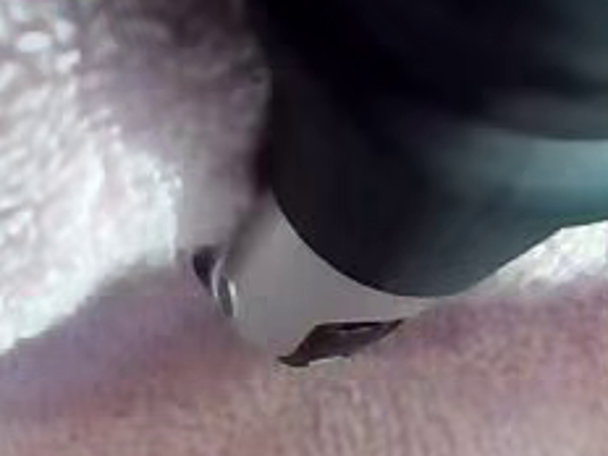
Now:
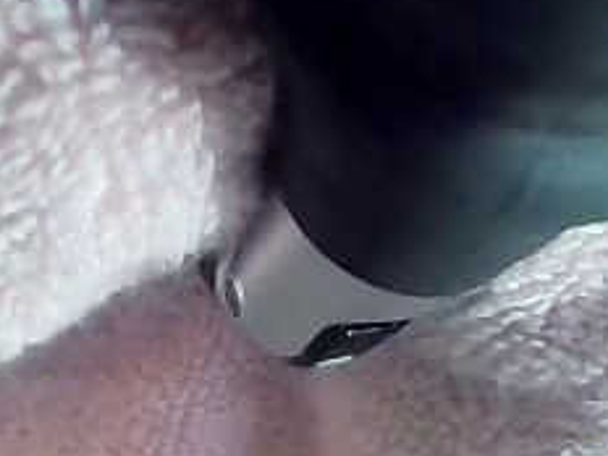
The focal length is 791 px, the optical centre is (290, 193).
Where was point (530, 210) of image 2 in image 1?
moved
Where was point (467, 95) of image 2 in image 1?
on the gripper
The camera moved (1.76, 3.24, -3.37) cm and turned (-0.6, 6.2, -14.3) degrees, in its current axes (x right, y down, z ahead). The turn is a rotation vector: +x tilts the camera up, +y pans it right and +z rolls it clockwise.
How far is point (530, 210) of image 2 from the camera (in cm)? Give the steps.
Match in image 1: it moved, so can't triangulate
Estimated depth ≈ 7.2 cm
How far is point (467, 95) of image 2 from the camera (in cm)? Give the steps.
Match in image 1: it moves with the camera, so can't triangulate
Estimated depth ≈ 6.5 cm
